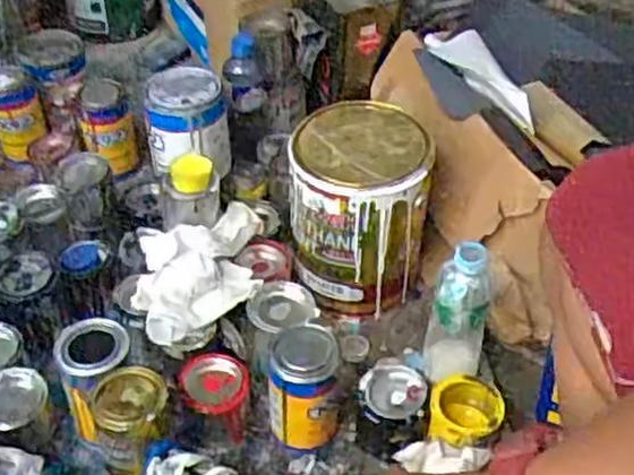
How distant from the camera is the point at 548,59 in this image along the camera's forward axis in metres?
1.15

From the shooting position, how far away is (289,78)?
114.7 cm

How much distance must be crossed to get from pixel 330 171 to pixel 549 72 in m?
0.44

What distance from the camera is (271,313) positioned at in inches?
34.60

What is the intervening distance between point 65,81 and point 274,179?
347 millimetres

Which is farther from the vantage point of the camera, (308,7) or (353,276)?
(308,7)

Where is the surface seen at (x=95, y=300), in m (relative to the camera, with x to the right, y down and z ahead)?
(-0.255, 0.072, 0.913)

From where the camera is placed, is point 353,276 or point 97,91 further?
point 97,91

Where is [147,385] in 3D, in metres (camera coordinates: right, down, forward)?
(-0.163, 0.142, 0.764)

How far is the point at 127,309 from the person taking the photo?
918 mm

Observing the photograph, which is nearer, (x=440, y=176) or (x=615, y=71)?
(x=440, y=176)

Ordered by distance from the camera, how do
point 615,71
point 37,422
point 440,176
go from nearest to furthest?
point 37,422
point 440,176
point 615,71

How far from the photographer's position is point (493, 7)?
1195mm

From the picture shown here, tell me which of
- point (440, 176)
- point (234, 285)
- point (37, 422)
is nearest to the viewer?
point (37, 422)

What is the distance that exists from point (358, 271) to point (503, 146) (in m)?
0.22

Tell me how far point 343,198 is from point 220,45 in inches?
22.17

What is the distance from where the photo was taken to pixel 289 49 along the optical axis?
1.12 meters

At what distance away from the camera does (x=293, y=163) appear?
35.05 inches

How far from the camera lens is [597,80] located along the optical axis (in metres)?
1.14

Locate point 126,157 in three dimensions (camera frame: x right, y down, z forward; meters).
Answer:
(-0.267, -0.112, 1.113)

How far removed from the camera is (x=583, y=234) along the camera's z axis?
0.48 m

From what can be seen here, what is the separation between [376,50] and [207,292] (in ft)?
1.41

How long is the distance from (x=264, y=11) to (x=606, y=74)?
502 mm
